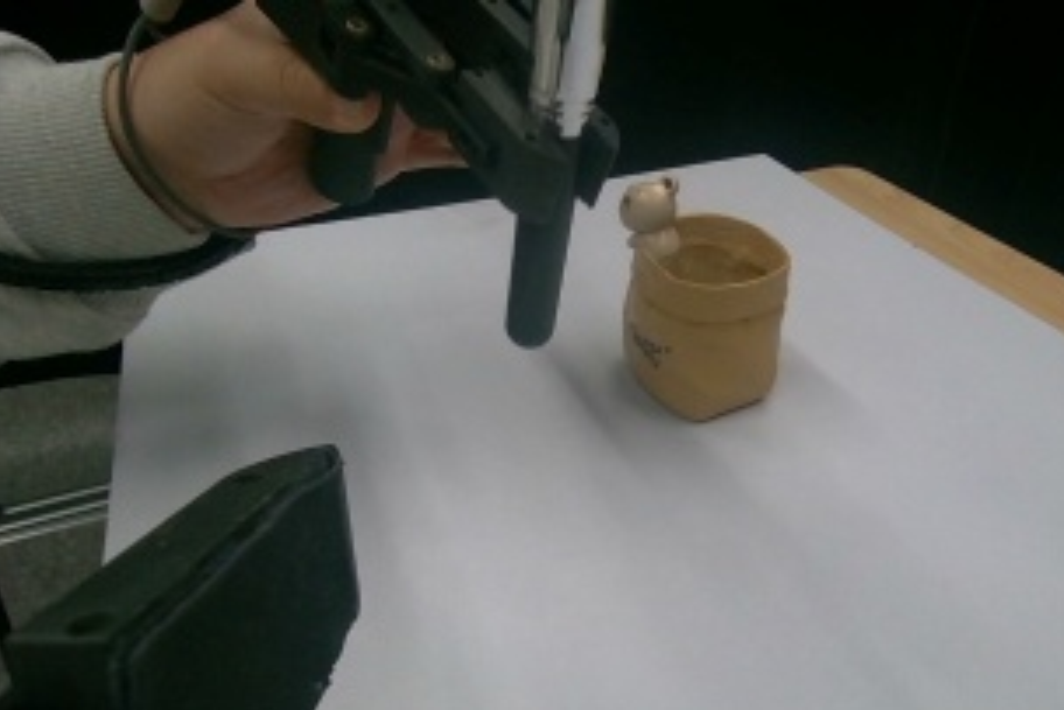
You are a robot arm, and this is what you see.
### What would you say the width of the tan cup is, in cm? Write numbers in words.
seven centimetres

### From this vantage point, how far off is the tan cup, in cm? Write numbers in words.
thirty-three centimetres

